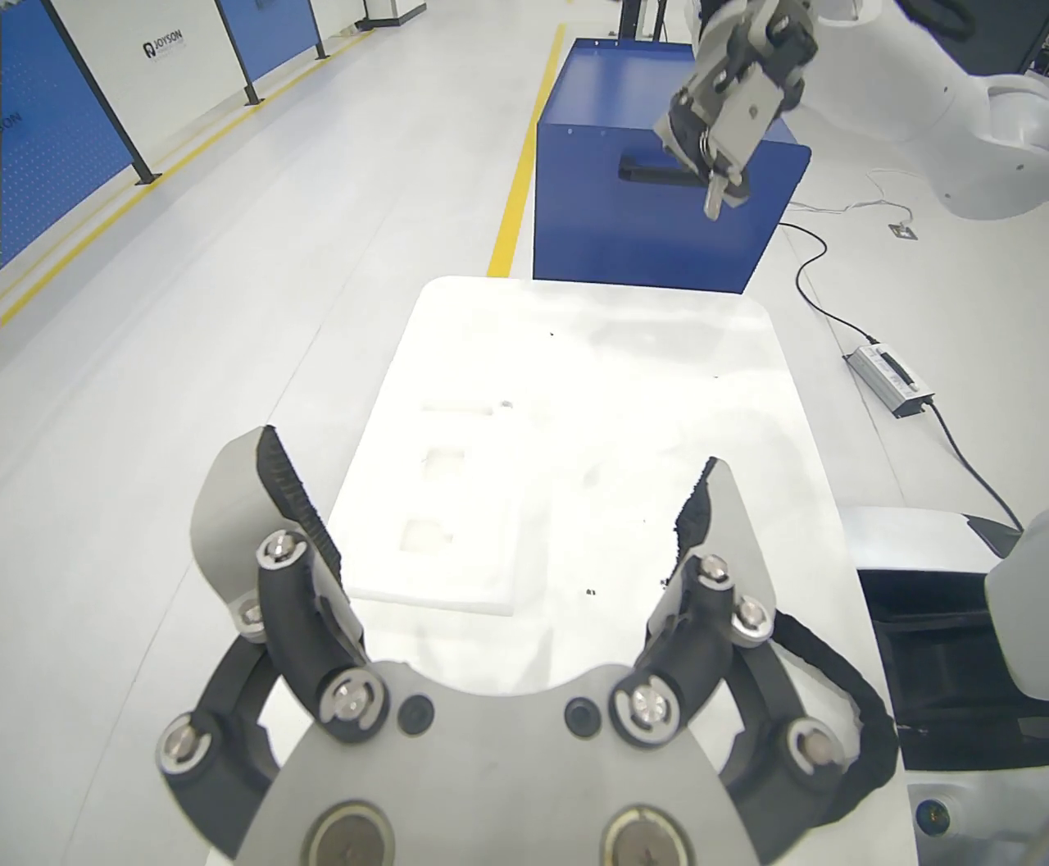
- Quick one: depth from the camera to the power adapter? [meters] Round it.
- 1.3 meters
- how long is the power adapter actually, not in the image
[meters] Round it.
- 0.3 meters
